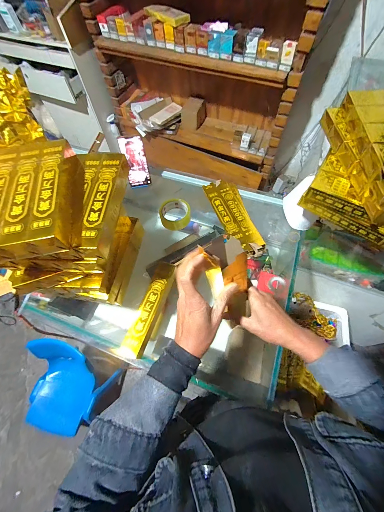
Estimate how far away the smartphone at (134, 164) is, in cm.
71.3
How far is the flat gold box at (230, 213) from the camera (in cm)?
67.2
